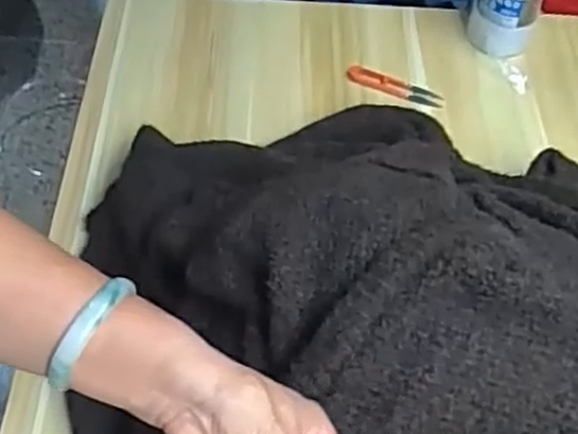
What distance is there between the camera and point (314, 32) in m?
0.940

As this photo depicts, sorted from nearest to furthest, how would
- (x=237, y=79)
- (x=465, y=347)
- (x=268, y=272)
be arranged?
(x=465, y=347)
(x=268, y=272)
(x=237, y=79)

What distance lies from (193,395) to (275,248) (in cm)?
14.1

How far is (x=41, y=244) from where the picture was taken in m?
0.409

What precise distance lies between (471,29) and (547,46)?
9.9 centimetres

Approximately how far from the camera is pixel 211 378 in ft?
1.313

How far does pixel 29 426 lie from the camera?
0.602 metres

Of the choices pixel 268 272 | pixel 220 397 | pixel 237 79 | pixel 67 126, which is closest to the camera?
pixel 220 397

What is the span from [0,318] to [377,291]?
0.744 feet

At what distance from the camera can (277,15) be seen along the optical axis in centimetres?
96.3

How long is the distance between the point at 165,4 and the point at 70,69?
0.944m

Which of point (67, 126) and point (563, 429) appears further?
point (67, 126)

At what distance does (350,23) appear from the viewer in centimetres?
96.0

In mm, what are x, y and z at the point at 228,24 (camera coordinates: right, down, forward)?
(-75, -238, 930)

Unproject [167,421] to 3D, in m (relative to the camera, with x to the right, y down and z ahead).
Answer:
(-0.067, 0.112, 0.413)

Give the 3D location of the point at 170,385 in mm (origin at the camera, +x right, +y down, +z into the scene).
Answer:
(-64, 90, 404)

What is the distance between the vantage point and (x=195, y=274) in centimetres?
57.7

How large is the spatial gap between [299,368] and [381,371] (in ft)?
0.173

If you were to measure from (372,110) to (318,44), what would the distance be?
16.9cm

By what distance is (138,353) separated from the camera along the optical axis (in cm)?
40.3

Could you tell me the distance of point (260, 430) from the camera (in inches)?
15.56

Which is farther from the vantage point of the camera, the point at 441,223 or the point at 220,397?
the point at 441,223

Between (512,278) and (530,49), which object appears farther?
(530,49)
